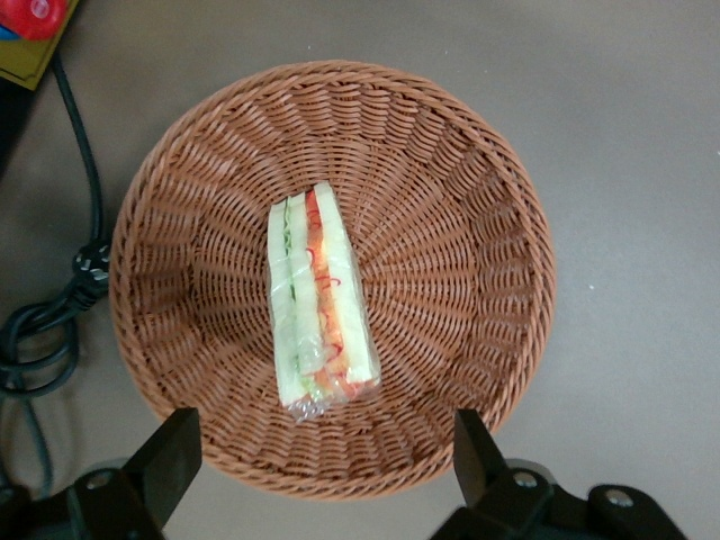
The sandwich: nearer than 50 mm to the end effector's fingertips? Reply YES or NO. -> NO
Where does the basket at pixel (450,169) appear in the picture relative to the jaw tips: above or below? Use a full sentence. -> In the picture, the basket at pixel (450,169) is above the jaw tips.
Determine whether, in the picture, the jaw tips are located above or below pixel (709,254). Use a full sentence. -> The jaw tips appear below pixel (709,254) in the picture.
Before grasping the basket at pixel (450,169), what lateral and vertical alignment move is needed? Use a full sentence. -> In the plane perpendicular to the gripper's axis, the tool must move to align with the basket by 75 mm right and 102 mm up.
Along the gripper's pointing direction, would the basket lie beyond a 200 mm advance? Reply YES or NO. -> NO
